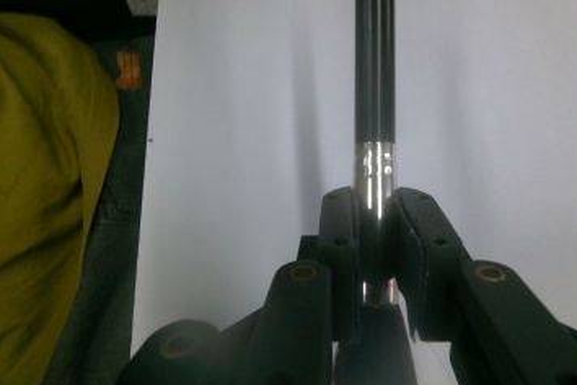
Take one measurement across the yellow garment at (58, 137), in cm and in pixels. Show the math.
Real size ≈ 24.9 cm
Edge pixels: (58, 25), (58, 340)
Apparent size = 340 - 25 = 315 px
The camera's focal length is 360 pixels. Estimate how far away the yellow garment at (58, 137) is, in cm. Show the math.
Depth = focal length × real size / apparent size = 360 × 24.9 / 315 = 28.5 cm
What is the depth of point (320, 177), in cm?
19.5
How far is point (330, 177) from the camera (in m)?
0.195
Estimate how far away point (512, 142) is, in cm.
20.2
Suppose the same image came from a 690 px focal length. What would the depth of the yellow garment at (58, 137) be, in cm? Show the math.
Depth = focal length × real size / apparent size = 690 × 24.9 / 315 = 54.5 cm
